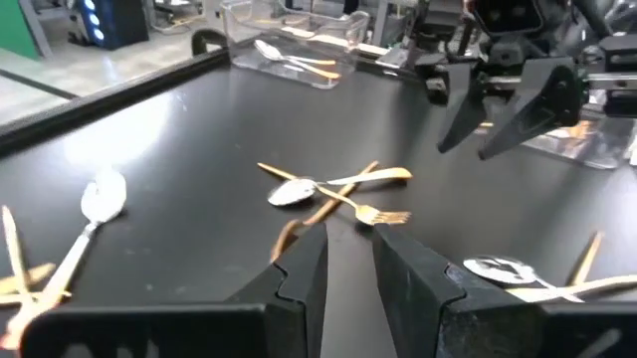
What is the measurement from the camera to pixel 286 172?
0.38 meters

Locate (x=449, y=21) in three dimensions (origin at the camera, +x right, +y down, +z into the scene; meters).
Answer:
(0.227, -0.286, 0.569)

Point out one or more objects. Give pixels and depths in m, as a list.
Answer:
- gold fork (338,194): 0.349 m
- pale spoon (100,199): 0.307 m

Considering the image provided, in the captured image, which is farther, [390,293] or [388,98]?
[388,98]

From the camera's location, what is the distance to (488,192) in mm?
387

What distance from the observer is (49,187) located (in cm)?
32.3

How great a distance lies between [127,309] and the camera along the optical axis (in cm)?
3.5

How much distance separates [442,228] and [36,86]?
2903 mm

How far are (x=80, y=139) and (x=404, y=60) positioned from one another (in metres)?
0.60

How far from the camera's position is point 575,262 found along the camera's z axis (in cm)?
31.2

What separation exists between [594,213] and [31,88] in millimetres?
2999

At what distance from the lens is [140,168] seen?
0.36 m

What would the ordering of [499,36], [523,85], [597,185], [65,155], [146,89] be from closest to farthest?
[523,85]
[499,36]
[65,155]
[597,185]
[146,89]

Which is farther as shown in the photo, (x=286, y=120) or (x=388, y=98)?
(x=388, y=98)

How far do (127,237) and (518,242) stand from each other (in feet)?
1.23

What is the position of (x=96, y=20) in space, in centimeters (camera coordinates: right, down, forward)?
(-192.4, -138.1, 271.8)

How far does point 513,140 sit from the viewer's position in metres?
0.23

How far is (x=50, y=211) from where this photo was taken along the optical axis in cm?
29.8
